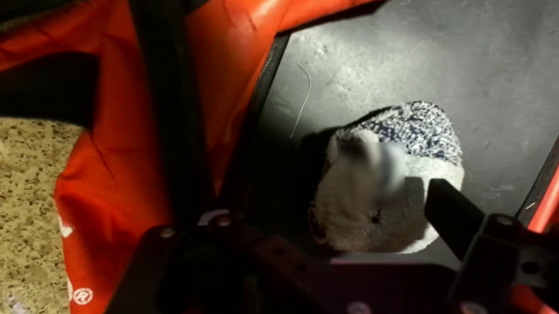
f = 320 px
Between the red bag at (126, 174) and the speckled tabletop at (30, 196), the greater distance from the camera belongs to the speckled tabletop.
The depth of the surface at (385, 214) is 17.0 cm.
The scene depth at the surface at (154, 55) is 13.0 cm.
Looking at the surface at (350, 150) and the surface at (124, 187), the one further back is the surface at (350, 150).
In camera coordinates, the surface at (532, 248) has a depth of 11.0 cm.
The depth of the surface at (512, 138) is 22.7 cm.
The straight-line distance between the surface at (512, 138) and the speckled tabletop at (30, 196) is 32.4 cm.
